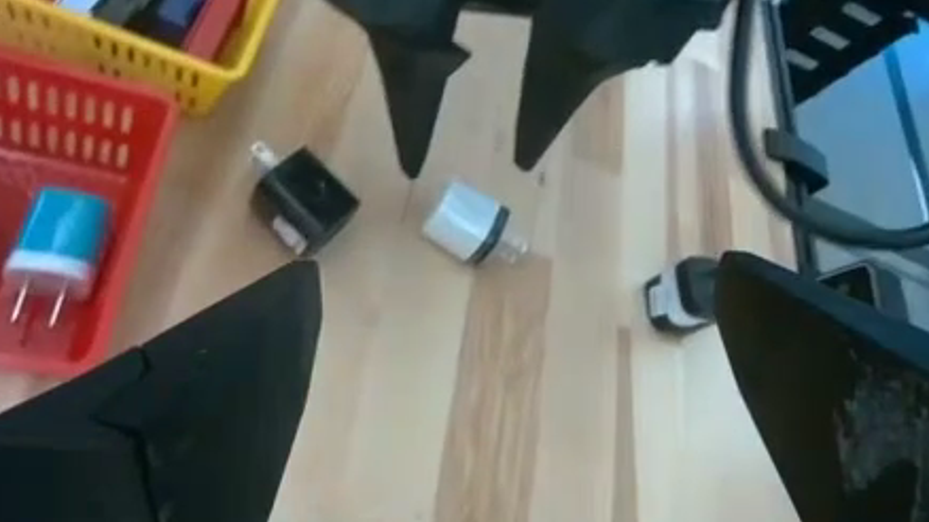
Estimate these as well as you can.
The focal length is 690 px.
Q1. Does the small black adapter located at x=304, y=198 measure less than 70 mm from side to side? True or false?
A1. True.

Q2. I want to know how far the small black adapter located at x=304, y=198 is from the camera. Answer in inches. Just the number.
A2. 12.0

